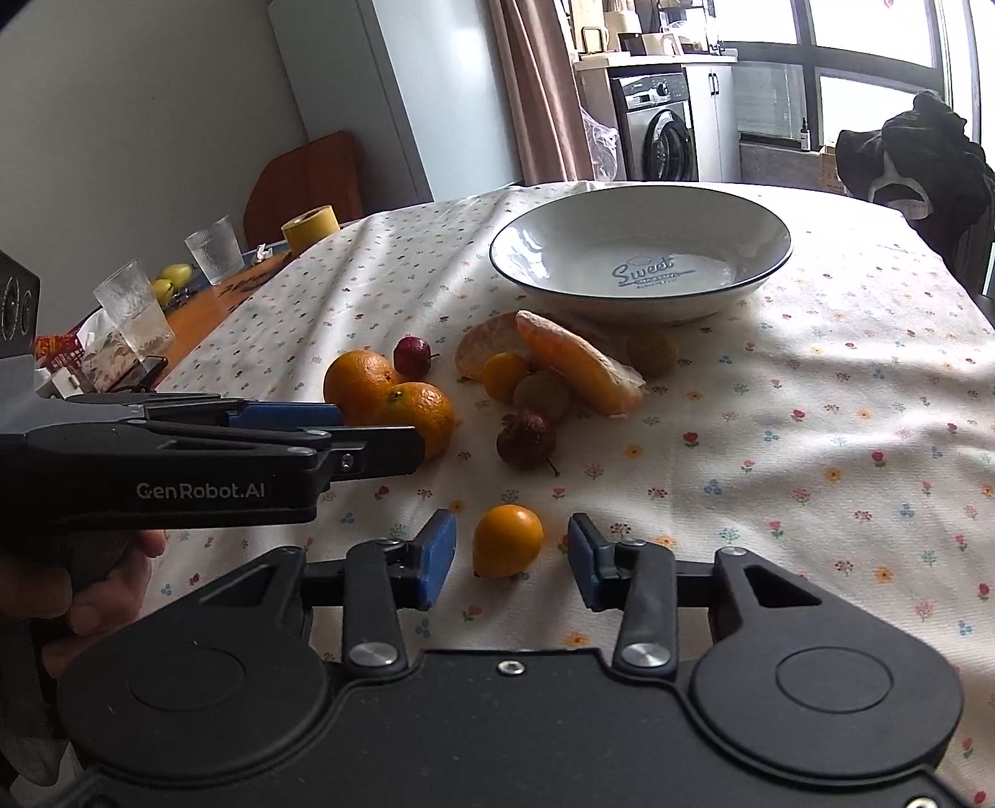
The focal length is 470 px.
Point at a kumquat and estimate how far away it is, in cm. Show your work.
Pixel: (507, 539)
Opposite edges: (508, 503), (508, 577)
Size in the image = 577 − 503 = 74 px
Physical size ≈ 2.6 cm
Depth = focal length × physical size ÷ size in the image = 470 × 2.6 ÷ 74 = 16.5 cm
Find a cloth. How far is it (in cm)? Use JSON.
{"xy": [808, 435], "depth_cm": 17.4}
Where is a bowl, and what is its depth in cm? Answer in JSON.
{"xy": [640, 248], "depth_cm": 32.9}
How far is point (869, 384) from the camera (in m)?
0.18
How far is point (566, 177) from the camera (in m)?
1.20
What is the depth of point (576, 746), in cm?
4.1
